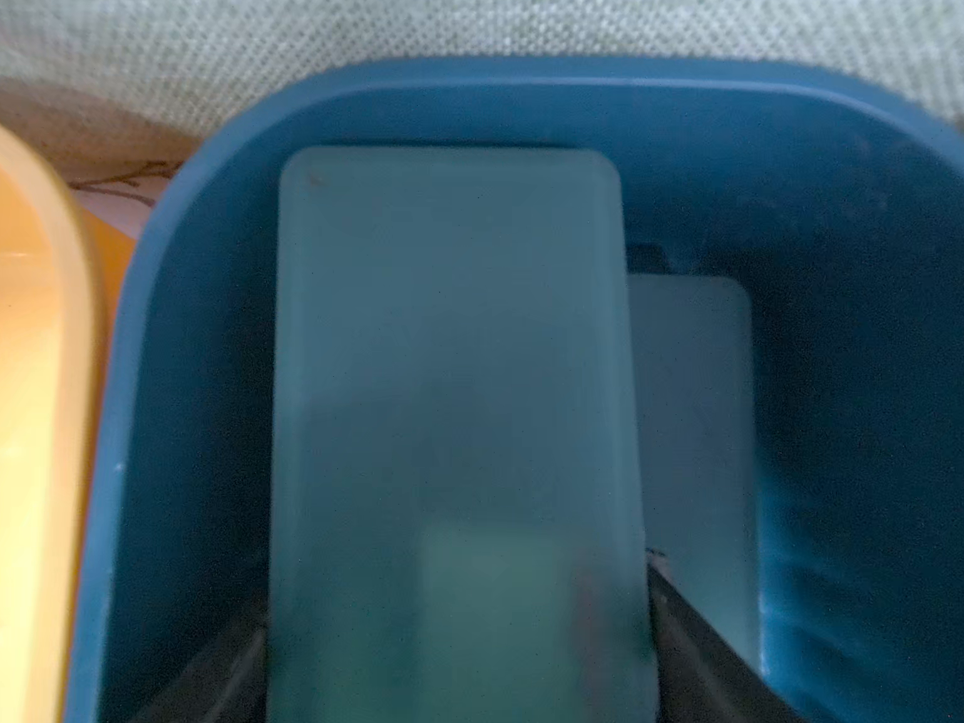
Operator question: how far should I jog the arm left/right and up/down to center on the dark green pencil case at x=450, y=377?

Left: 0.1 inches, up: 2.0 inches

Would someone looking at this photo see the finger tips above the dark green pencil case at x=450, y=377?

No

